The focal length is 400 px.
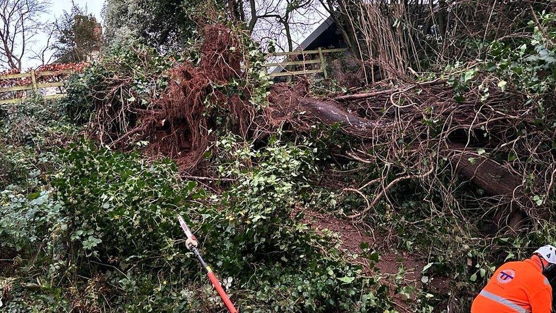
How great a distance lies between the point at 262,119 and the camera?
255 inches

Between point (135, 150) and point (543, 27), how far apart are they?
5676 millimetres

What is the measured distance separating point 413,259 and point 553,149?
2012 mm

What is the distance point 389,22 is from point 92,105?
6.01 metres

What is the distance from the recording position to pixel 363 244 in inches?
171

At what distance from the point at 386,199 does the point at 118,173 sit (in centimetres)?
349

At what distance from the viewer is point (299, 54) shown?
11.6 metres

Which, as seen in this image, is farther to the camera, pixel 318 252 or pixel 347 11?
pixel 347 11

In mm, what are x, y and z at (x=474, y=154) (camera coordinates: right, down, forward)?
(2464, -21, 5074)

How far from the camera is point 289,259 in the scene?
14.9 ft

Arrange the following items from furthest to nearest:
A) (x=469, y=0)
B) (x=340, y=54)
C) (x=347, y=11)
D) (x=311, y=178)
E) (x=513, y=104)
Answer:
(x=340, y=54), (x=347, y=11), (x=469, y=0), (x=311, y=178), (x=513, y=104)

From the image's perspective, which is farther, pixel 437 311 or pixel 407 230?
pixel 407 230

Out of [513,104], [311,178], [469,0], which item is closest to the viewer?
[513,104]

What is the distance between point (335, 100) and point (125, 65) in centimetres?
406

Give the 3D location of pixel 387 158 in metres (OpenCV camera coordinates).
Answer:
(1.51, 0.02, 5.58)

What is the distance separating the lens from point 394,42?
7.66m

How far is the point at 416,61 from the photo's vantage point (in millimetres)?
7703

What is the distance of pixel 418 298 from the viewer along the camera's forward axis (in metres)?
4.20

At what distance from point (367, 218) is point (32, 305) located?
3.99 m

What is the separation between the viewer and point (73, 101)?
800 centimetres

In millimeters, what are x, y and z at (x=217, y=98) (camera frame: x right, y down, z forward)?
(-961, -921, 6402)

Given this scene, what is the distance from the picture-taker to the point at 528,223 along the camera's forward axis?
461 cm

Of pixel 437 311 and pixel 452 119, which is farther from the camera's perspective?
pixel 452 119
